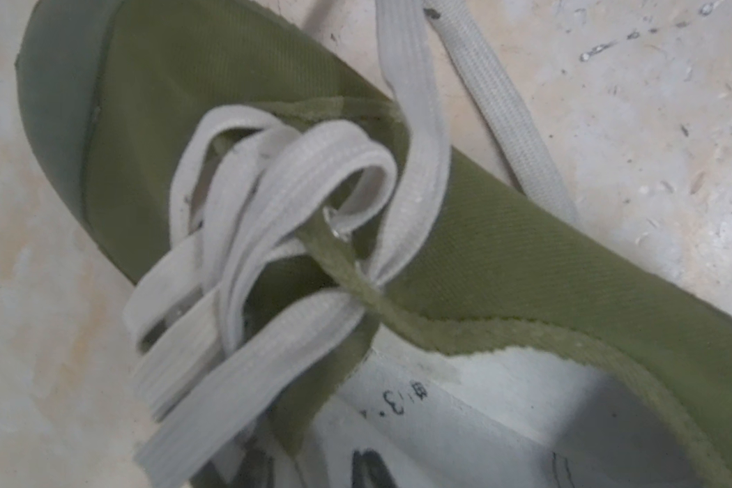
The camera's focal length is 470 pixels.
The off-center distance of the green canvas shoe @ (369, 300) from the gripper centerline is 0.013 m to the right.
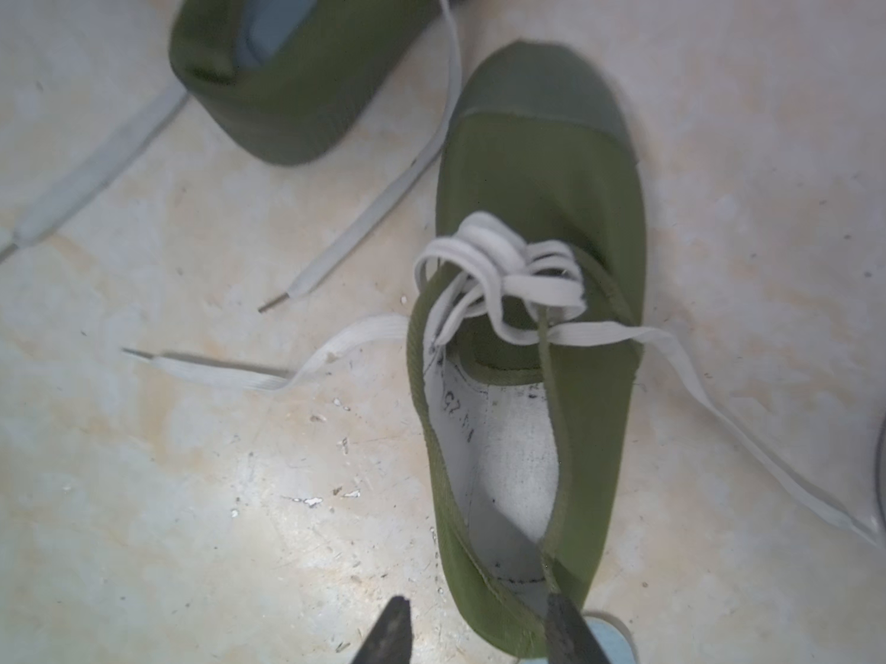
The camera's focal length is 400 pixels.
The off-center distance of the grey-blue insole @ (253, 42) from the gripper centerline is 0.099 m to the left.
